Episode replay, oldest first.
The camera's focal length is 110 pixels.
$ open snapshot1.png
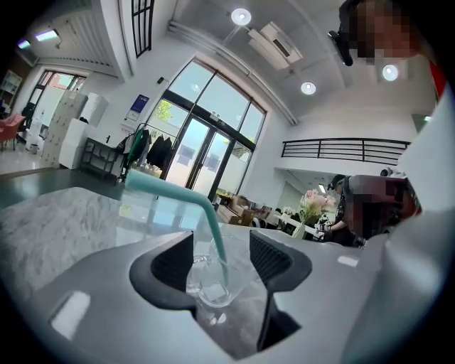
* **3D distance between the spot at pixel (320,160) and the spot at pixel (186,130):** 438 centimetres
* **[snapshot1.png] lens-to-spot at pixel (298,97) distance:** 363 centimetres
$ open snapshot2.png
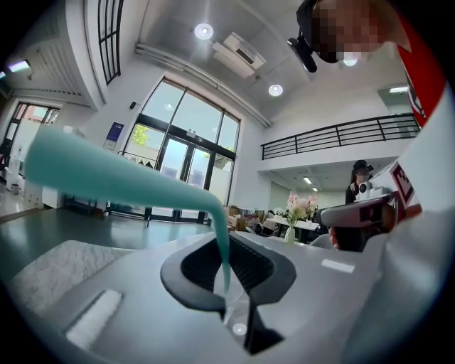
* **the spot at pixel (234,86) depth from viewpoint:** 379 centimetres
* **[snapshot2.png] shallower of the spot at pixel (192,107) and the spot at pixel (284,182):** the spot at pixel (192,107)
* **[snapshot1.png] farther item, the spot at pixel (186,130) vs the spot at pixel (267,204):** the spot at pixel (267,204)
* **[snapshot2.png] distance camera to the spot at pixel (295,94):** 365 centimetres
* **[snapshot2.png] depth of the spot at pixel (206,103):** 361 centimetres
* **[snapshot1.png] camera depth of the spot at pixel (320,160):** 289 centimetres
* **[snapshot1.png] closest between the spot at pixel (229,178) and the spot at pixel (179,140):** the spot at pixel (179,140)
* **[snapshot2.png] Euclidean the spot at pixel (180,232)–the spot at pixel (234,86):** 570 centimetres
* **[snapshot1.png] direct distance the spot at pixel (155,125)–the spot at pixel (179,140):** 78 centimetres
